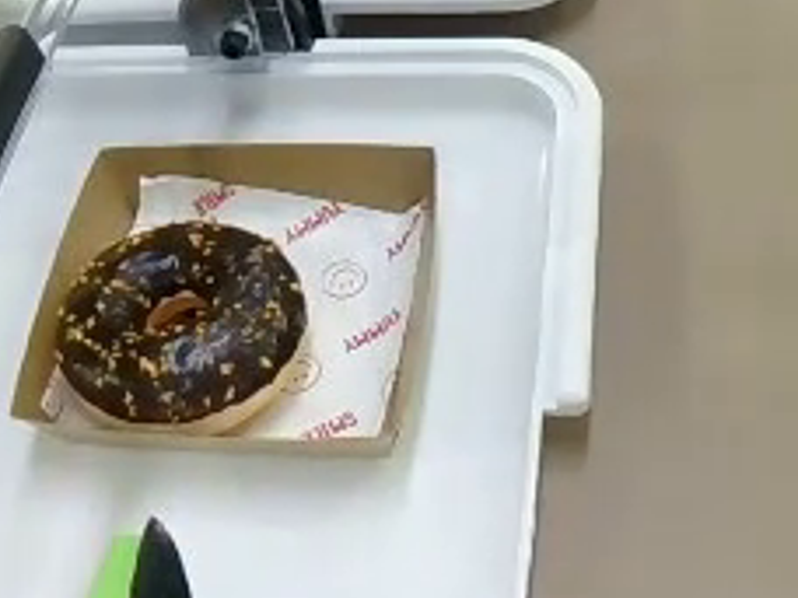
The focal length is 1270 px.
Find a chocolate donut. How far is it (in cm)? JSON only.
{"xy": [183, 323], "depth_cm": 45.1}
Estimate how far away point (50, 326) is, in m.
0.463
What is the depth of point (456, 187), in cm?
51.3
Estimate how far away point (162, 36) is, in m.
0.584
